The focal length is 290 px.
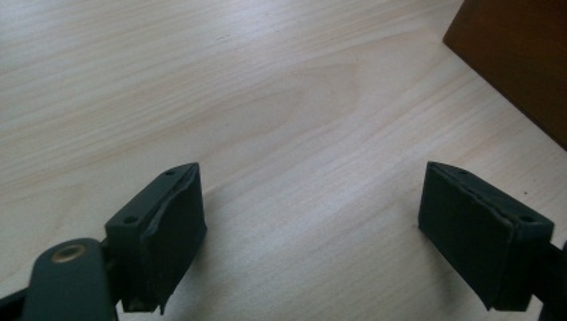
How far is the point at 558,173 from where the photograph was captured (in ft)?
0.37

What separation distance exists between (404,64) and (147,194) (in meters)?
0.13

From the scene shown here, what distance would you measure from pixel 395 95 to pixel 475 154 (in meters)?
0.04

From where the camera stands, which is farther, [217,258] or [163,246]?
[217,258]

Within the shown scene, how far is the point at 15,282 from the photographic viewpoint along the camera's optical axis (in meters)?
0.09

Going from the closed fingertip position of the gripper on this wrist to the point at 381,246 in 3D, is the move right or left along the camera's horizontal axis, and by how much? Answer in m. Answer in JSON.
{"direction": "right", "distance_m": 0.025}

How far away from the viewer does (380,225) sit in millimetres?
105

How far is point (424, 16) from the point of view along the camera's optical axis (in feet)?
0.51

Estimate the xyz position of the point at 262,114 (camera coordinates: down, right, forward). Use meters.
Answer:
(-0.020, -0.009, 0.127)

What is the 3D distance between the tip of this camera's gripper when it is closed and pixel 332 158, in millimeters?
14

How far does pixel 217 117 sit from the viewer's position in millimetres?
127

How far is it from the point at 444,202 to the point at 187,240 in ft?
0.23

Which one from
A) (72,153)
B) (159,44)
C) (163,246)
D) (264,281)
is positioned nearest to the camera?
(163,246)

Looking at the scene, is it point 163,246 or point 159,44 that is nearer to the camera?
point 163,246

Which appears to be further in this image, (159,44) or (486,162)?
(159,44)

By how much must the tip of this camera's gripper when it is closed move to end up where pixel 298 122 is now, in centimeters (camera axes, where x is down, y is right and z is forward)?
(-2.4, -0.3, 1.2)

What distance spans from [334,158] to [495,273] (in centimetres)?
6.6

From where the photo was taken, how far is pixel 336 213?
0.351 feet

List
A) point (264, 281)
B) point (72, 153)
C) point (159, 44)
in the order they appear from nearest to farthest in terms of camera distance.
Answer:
point (264, 281), point (72, 153), point (159, 44)

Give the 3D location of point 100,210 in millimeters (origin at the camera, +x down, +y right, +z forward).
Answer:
(19, -69, 108)

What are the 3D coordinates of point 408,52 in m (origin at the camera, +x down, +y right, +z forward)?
(-0.054, 0.062, 0.144)

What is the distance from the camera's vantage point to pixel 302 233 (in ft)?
0.34

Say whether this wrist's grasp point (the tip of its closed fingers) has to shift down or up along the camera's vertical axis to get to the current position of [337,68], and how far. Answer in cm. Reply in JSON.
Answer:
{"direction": "up", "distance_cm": 5.1}

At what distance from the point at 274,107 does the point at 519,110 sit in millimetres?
108

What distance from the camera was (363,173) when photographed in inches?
4.49

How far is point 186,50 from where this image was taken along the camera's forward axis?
0.14 metres
